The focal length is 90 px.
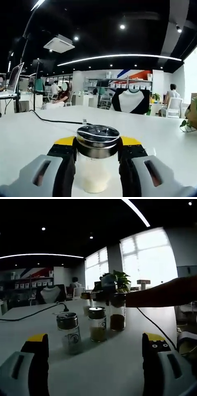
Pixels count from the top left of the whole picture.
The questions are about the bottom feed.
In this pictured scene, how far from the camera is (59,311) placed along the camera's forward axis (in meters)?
0.53

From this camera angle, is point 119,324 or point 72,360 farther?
point 119,324

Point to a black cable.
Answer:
(31, 315)

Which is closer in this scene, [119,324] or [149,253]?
[119,324]

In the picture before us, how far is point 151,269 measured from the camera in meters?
1.98

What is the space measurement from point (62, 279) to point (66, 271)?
617 millimetres

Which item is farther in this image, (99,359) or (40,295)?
(40,295)

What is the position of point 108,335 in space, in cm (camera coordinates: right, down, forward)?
(3.0, 11.3, 23.8)

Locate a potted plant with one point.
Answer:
(119, 281)

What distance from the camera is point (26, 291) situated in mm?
3391

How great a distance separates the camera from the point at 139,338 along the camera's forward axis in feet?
0.65

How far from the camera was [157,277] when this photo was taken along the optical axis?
188.5 cm

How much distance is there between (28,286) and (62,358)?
5039 millimetres

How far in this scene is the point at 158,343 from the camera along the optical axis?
68 mm

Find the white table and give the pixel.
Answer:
[11, 338]

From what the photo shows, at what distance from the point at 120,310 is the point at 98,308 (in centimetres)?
7.8

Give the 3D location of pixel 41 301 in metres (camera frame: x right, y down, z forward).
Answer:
(-0.784, 0.055, 1.005)

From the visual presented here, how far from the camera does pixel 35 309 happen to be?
0.60 metres

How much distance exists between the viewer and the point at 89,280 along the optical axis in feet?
13.86

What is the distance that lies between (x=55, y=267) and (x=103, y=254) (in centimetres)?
311.0
